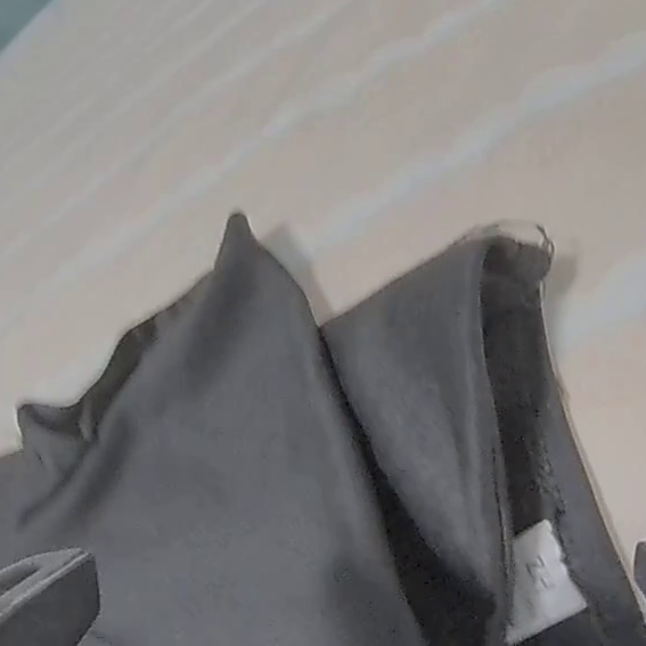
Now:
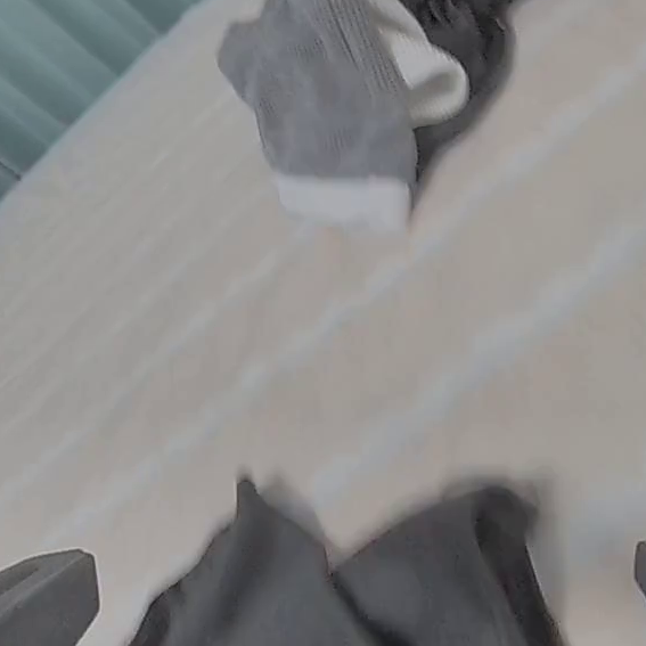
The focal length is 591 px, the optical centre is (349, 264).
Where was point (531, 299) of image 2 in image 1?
[602, 55]
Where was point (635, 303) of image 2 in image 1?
out of view
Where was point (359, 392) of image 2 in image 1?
[391, 135]
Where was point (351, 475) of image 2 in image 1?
[365, 221]
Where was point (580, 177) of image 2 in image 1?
out of view
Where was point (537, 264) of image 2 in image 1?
[615, 22]
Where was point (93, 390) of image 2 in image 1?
[124, 138]
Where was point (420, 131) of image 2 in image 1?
out of view
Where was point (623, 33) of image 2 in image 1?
out of view
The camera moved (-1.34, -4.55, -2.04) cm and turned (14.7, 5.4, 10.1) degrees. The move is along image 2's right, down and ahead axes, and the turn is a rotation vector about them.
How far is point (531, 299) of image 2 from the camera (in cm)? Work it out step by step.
Match in image 1: (602, 55)
Lens distortion: too large to triangulate
Depth ≈ 22.2 cm
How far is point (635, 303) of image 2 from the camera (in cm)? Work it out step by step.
Match in image 1: out of view, so can't triangulate
Depth ≈ 19.2 cm
